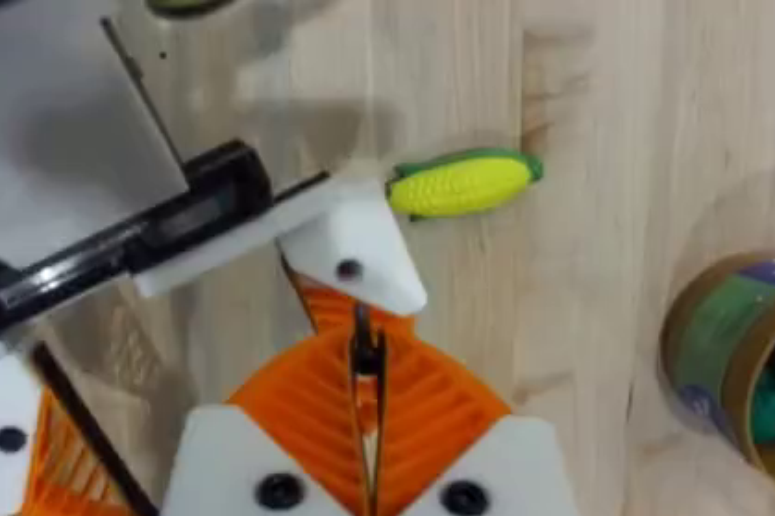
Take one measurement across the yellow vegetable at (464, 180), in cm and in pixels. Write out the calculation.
Actual span: about 3.6 cm
Opposite edges: (458, 153), (472, 214)
Span in pixels = sqrt((472 - 458)^2 + (214 - 153)^2) = 63 px
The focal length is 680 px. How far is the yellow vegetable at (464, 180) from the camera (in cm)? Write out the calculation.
Depth = focal length * actual span / span in pixels = 680 * 3.6 / 63 = 38.9 cm
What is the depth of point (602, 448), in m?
0.498
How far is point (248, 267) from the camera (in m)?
0.410
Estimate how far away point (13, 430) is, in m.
0.234
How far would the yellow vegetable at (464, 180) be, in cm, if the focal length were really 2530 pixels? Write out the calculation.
Depth = focal length * actual span / span in pixels = 2530 * 3.6 / 63 = 144.6 cm
